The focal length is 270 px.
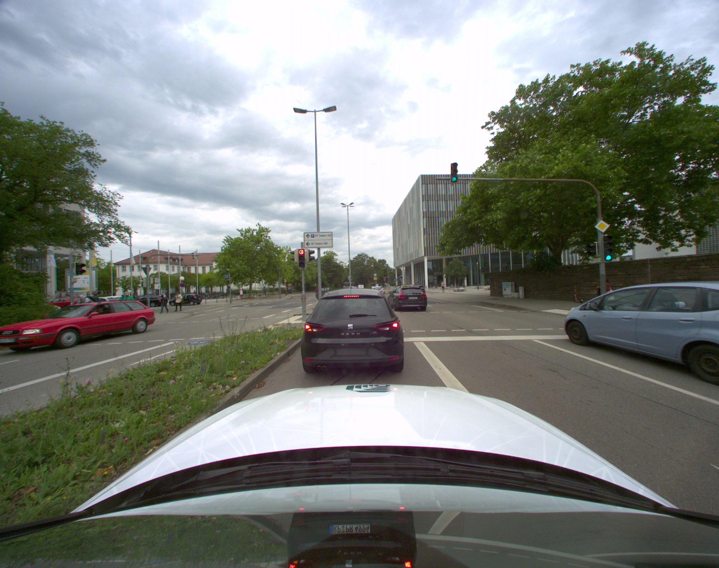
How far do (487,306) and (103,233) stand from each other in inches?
1254

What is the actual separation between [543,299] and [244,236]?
140ft

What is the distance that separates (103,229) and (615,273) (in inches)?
1491

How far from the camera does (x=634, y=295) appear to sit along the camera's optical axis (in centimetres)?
527

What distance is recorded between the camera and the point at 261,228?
46168 mm

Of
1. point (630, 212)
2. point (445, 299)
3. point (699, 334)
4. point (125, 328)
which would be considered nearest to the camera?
point (699, 334)

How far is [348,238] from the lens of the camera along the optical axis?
1678 inches

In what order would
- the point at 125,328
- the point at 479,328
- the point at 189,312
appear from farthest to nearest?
the point at 189,312
the point at 125,328
the point at 479,328

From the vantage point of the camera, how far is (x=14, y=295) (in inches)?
609

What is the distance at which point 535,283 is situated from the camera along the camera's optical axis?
20562 millimetres

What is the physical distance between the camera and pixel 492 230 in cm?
2013

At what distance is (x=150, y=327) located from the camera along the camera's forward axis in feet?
38.4

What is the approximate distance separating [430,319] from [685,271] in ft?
37.5

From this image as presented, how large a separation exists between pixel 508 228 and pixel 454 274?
3368 centimetres

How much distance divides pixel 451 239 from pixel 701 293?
17834mm

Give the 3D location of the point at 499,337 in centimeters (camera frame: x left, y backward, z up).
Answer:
(-365, -728, -148)

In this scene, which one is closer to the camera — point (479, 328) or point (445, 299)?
point (479, 328)

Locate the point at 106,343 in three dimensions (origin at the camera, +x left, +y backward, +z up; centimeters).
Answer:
(875, -911, -205)

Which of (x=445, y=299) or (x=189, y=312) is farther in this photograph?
(x=445, y=299)

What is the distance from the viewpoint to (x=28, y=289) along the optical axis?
16.5m

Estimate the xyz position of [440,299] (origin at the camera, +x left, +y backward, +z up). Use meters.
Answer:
(-7.53, -26.81, -1.74)

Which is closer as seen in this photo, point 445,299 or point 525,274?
point 525,274

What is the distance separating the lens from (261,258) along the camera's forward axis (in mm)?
42563
